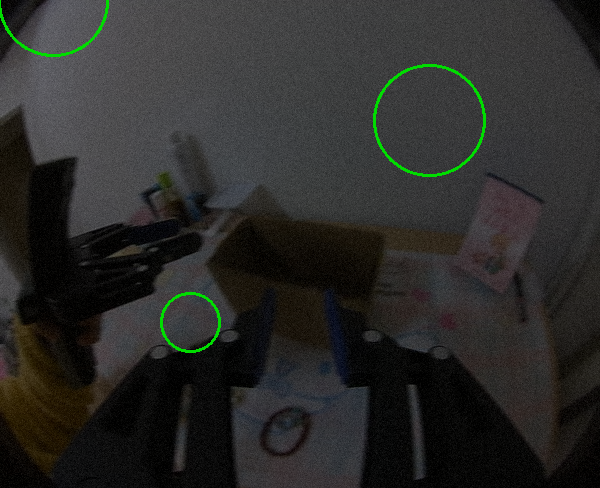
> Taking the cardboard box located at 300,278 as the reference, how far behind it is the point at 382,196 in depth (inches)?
That's about 3.2 inches.
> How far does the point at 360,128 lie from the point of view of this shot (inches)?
Looks like 13.9 inches.
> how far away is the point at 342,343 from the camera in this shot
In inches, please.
About 3.0 inches.
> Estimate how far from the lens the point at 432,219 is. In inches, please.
Roughly 15.7 inches from the viewpoint.
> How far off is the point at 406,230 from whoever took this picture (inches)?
Approximately 16.2 inches.
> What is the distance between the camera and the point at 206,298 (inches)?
Looks like 13.8 inches.
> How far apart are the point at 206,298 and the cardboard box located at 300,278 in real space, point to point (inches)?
It comes to 6.3 inches.
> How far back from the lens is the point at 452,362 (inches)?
Around 2.2 inches.
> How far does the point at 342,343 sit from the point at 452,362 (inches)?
It comes to 1.6 inches.
